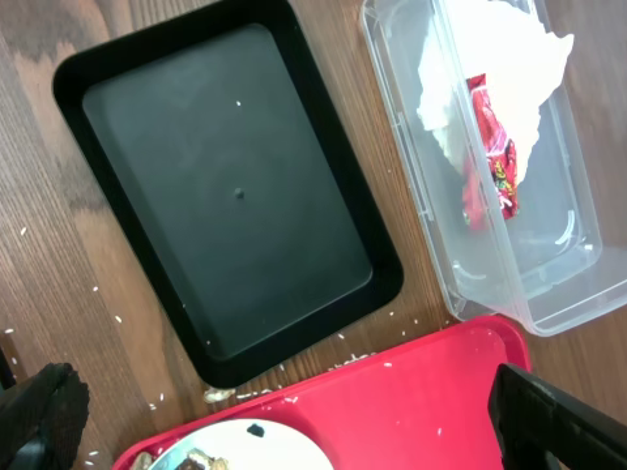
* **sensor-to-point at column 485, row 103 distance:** 36.9 centimeters
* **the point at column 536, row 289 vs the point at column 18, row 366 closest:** The point at column 18, row 366
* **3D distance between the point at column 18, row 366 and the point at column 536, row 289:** 47.3 centimeters
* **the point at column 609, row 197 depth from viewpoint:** 42.7 centimeters
